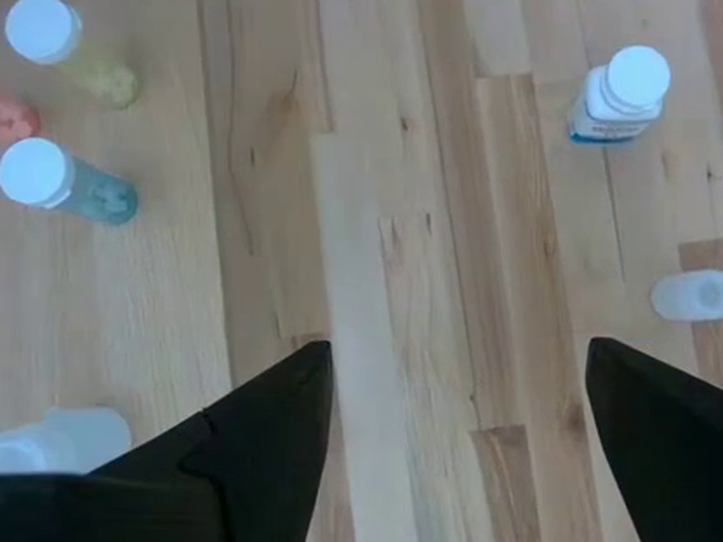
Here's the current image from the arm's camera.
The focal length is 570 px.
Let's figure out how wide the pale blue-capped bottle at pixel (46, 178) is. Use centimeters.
2.2 centimeters
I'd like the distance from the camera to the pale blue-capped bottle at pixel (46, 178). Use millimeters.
215 millimeters
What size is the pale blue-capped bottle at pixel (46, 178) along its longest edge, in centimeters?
6.3 centimeters
